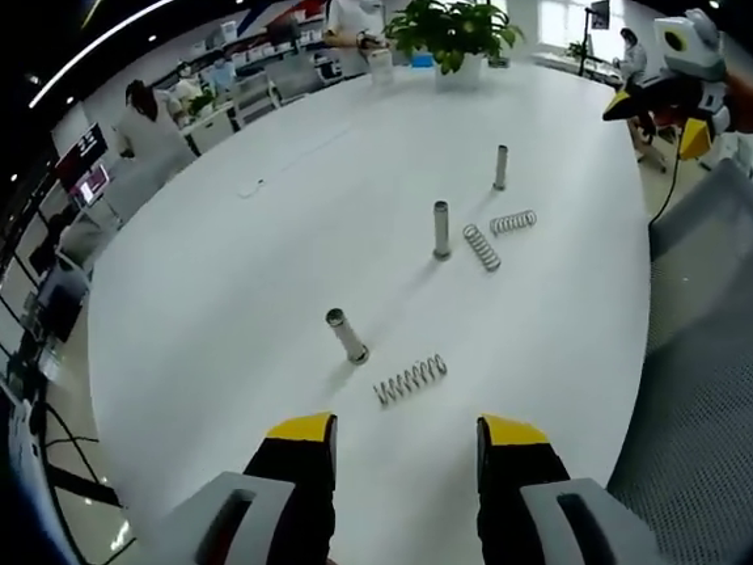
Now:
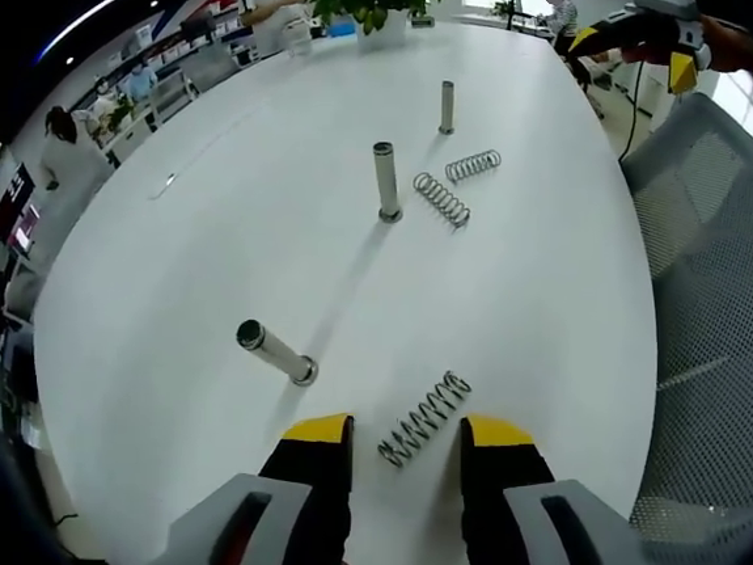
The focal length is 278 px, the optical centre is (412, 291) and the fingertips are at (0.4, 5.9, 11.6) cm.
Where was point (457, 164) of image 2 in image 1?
[500, 220]
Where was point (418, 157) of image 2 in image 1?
[471, 209]
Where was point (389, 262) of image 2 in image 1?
[435, 290]
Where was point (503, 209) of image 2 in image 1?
[530, 262]
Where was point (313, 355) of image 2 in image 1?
[367, 345]
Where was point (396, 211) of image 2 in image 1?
[446, 252]
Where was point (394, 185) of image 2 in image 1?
[447, 233]
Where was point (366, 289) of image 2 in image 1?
[414, 306]
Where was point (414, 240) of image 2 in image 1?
[457, 277]
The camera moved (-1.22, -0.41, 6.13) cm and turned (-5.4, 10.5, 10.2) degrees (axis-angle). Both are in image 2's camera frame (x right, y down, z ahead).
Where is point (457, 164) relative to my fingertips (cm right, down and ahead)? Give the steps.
Same point in image 1: (500, 220)
Lens distortion: too large to triangulate
Depth by eye ~ 21.5 cm
Right of the camera ~ 3.8 cm
Down from the camera ~ -10.7 cm
From the fingertips = (right, down, depth) - fingertips = (3.8, -10.7, 21.5) - (0.4, 5.9, 11.6) = (3.4, -16.6, 9.9) cm
If I closed now, would that point be between the fingertips? no
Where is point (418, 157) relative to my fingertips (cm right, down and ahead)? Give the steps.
Same point in image 1: (471, 209)
Lens distortion: too large to triangulate
Depth by eye ~ 23.2 cm
Right of the camera ~ 0.5 cm
Down from the camera ~ -12.1 cm
From the fingertips = (right, down, depth) - fingertips = (0.5, -12.1, 23.2) - (0.4, 5.9, 11.6) = (0.1, -18.0, 11.6) cm
If I closed now, would that point be between the fingertips? no
